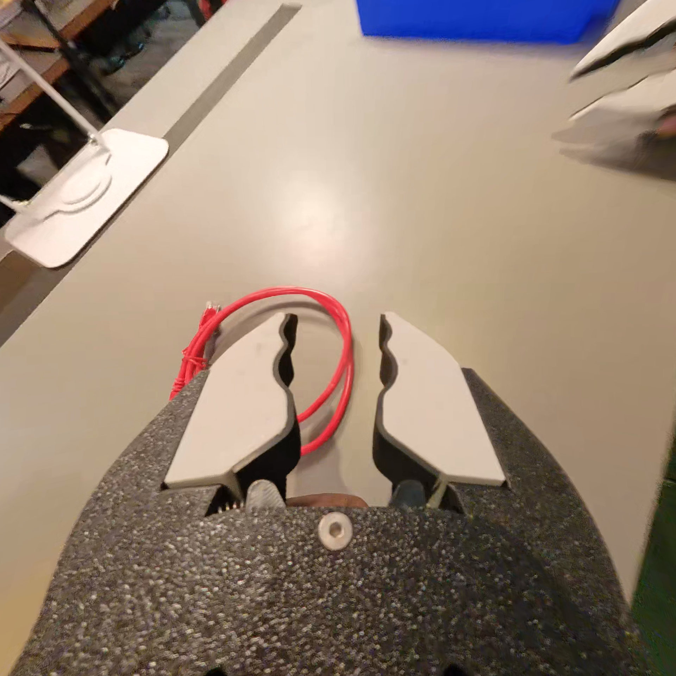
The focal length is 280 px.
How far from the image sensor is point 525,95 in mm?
295

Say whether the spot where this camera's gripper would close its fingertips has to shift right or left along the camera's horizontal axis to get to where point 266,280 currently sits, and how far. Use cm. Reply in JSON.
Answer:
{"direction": "left", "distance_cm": 7.0}

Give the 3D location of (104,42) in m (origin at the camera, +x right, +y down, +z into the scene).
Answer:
(-1.008, -1.275, 1.222)

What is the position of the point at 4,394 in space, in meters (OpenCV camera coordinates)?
(-0.344, 0.058, 0.292)

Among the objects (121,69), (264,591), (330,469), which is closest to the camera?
(264,591)

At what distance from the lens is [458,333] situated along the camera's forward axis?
22.1 centimetres

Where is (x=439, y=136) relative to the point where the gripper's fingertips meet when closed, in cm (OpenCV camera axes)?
(10.8, -20.3, 15.6)

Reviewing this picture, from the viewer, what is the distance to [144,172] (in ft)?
1.25

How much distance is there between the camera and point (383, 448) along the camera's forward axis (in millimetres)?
72

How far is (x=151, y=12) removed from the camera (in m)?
1.32

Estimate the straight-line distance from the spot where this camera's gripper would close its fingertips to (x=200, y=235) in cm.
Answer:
25.9

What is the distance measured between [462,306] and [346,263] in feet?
0.36

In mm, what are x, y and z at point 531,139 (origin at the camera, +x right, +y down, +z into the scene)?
(186, -191, 274)

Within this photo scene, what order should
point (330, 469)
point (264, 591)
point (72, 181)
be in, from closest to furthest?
point (264, 591) → point (330, 469) → point (72, 181)

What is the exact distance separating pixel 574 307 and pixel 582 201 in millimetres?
102

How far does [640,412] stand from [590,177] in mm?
199

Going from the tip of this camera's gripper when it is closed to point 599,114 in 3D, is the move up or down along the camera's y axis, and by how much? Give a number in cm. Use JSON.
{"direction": "up", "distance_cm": 17.1}

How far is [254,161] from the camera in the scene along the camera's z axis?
0.35 meters

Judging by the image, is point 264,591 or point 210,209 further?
point 210,209

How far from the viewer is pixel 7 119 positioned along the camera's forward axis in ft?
3.39

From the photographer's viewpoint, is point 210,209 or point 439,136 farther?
point 210,209

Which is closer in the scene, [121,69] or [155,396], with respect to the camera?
[155,396]

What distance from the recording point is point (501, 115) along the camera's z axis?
29.2 centimetres

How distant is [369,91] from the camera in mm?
352

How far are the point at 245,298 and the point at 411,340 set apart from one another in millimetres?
185

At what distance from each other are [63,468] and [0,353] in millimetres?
181

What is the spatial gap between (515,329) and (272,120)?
38.8 cm
